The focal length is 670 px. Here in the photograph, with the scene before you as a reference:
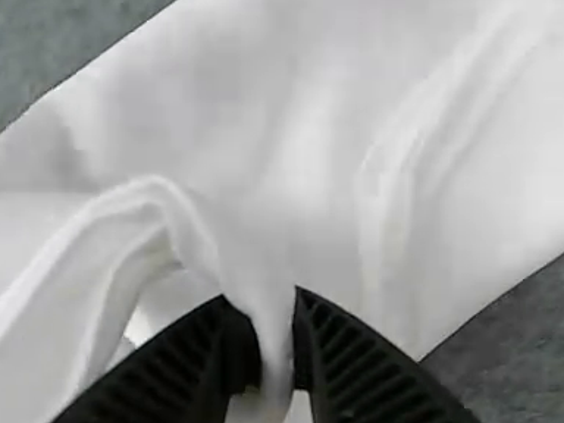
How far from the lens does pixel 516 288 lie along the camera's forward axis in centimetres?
22.6

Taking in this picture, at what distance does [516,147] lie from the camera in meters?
0.211

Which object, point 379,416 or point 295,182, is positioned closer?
point 379,416

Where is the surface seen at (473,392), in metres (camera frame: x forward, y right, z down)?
(0.227, 0.065, 0.061)

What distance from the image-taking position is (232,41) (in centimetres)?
20.3

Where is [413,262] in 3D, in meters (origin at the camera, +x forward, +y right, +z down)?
(0.208, 0.041, 0.016)

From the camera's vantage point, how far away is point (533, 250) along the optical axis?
22.1 cm

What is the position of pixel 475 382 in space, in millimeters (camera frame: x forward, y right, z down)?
(227, 65, 58)

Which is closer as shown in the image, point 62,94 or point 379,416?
point 379,416

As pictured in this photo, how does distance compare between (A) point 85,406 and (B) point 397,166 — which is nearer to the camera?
(A) point 85,406

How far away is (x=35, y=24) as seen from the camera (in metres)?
0.214

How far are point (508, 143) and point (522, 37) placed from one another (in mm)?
35

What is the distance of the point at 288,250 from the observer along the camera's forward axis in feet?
0.668

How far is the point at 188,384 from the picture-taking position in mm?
102

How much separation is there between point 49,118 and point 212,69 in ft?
0.170

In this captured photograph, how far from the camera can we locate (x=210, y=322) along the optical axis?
0.119m

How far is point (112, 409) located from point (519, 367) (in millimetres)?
171

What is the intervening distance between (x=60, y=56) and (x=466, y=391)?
17.3 centimetres

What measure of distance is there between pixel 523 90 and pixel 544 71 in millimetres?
11

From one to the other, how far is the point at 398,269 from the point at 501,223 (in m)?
0.038

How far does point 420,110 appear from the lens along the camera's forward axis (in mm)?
206
